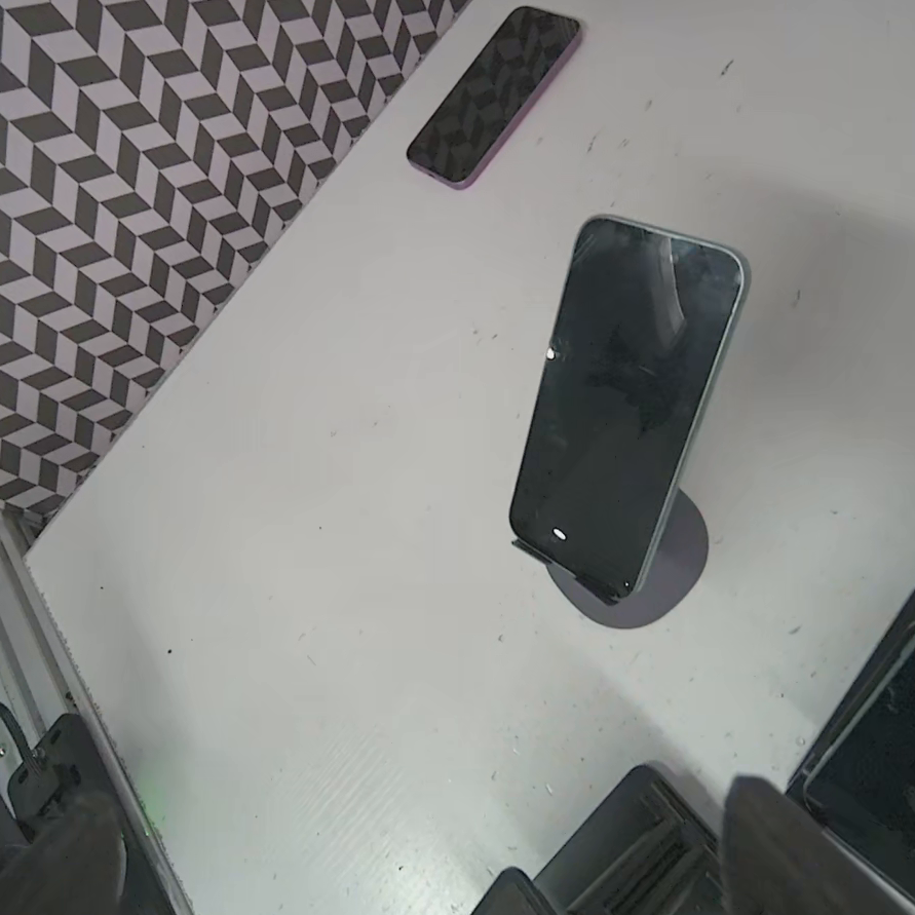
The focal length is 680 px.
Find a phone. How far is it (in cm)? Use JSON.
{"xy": [528, 48], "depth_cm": 52.3}
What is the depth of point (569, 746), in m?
0.350
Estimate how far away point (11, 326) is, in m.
0.541
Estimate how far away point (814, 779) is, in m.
0.249
